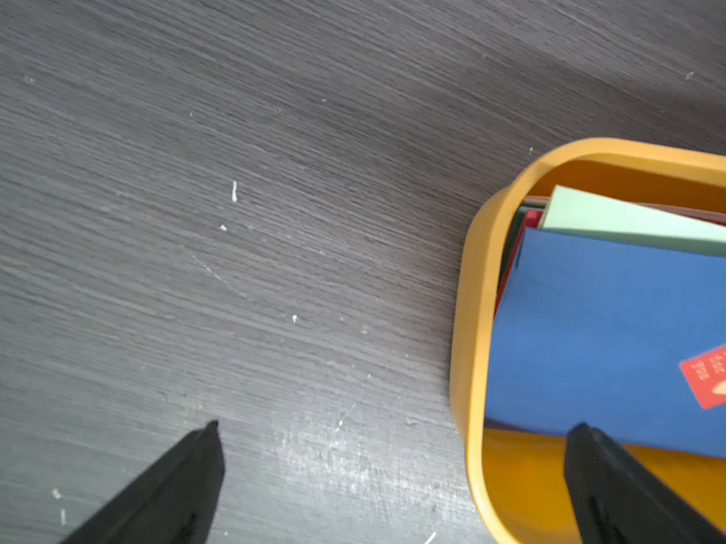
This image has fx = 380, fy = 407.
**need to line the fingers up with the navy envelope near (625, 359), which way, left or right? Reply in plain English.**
Relative to my fingers, the navy envelope near (625, 359) is on my right.

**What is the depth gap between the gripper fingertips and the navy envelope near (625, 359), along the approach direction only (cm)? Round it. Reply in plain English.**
In the pointing direction, the distance still to close between the jaws and the navy envelope near (625, 359) is 6cm.

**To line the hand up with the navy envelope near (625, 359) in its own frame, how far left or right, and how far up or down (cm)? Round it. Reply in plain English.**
The alignment correction needed for the navy envelope near (625, 359) in the tool frame is 11cm to the right and 3cm down.

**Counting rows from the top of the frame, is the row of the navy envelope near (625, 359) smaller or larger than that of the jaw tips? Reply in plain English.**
The row number is smaller for the navy envelope near (625, 359).

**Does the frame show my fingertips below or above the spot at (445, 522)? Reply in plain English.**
In the frame, the fingertips are above the spot at (445, 522).

